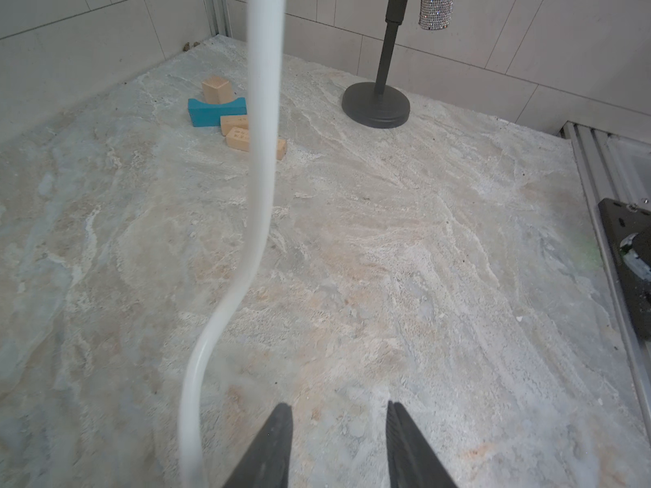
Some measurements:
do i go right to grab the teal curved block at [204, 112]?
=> No
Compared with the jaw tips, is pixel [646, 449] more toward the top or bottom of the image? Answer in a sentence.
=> Pixel [646, 449] is closer to the bottom edge than the jaw tips.
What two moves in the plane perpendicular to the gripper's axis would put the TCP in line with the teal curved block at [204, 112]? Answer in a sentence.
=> The sideways and vertical offset from the gripper's axis to the teal curved block at [204, 112] is 18.3 cm to the left and 8.2 cm up.
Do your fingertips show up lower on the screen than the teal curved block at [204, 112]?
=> Yes.
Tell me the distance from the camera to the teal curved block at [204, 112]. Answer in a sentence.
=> The teal curved block at [204, 112] sits about 36.5 cm away.
